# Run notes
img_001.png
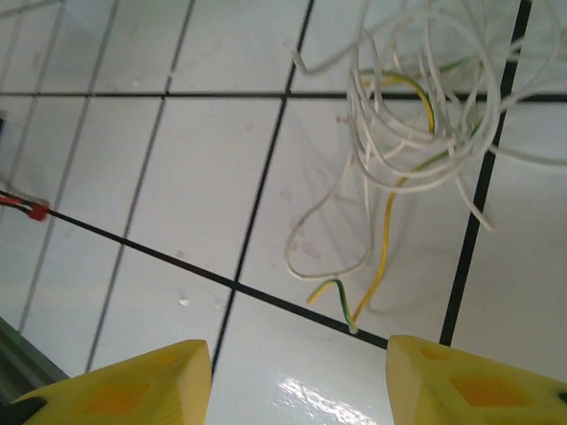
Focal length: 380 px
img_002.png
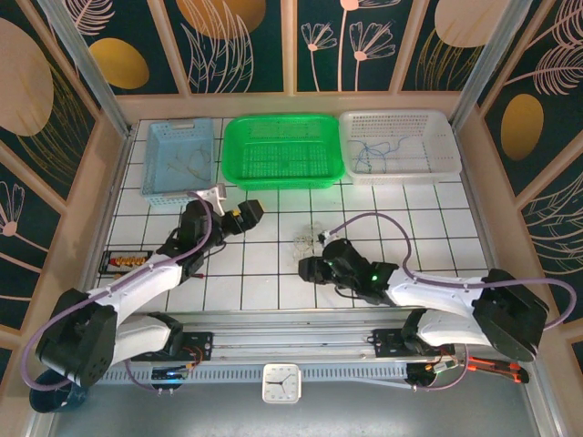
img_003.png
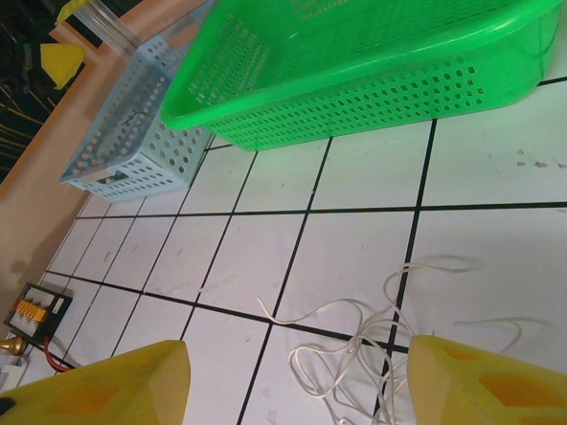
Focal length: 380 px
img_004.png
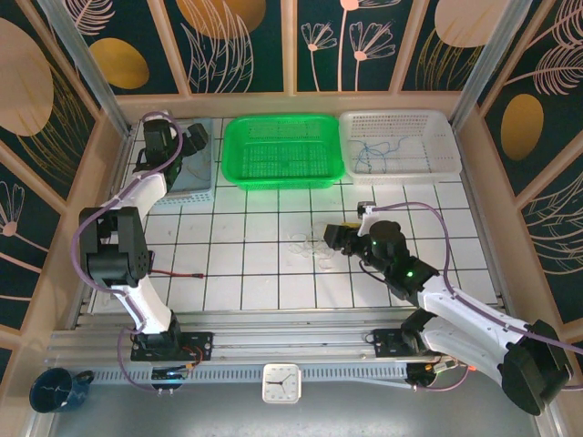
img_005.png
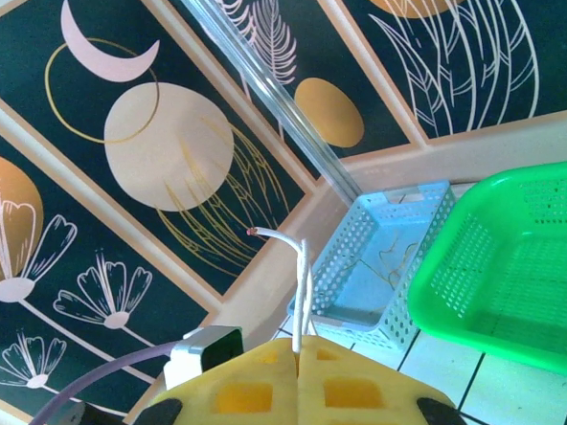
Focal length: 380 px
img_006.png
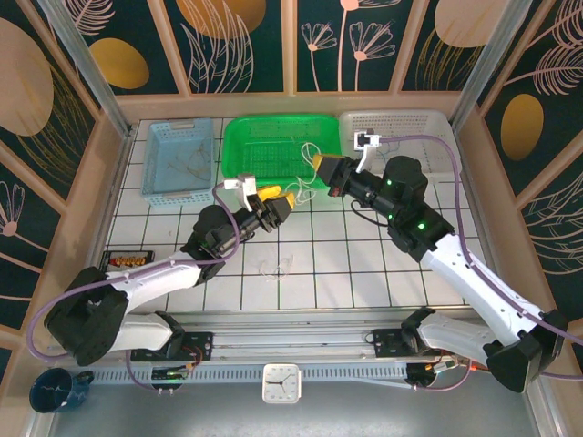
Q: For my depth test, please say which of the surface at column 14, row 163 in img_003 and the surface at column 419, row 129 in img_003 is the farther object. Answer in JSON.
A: {"estimate": "surface at column 14, row 163 in img_003"}
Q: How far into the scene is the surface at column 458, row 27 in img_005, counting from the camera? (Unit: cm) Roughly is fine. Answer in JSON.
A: {"estimate_cm": 51}
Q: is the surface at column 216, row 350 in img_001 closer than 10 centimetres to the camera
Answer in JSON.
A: {"estimate": false}
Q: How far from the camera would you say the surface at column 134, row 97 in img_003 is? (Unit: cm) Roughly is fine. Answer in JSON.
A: {"estimate_cm": 65}
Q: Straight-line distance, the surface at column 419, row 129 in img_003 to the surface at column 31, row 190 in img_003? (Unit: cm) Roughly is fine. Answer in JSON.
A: {"estimate_cm": 68}
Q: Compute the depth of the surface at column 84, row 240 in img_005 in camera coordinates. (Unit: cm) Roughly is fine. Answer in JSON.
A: {"estimate_cm": 67}
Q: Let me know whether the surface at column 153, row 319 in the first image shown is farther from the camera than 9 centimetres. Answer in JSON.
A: {"estimate": true}
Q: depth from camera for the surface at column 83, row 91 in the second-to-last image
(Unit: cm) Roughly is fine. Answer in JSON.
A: {"estimate_cm": 67}
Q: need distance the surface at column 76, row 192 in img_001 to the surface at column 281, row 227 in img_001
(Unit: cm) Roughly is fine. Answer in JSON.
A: {"estimate_cm": 19}
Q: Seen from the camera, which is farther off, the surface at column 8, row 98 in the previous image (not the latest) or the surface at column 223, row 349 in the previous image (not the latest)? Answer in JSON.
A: {"estimate": "surface at column 8, row 98 in the previous image (not the latest)"}
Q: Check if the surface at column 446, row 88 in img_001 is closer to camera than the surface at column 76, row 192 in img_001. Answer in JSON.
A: {"estimate": true}
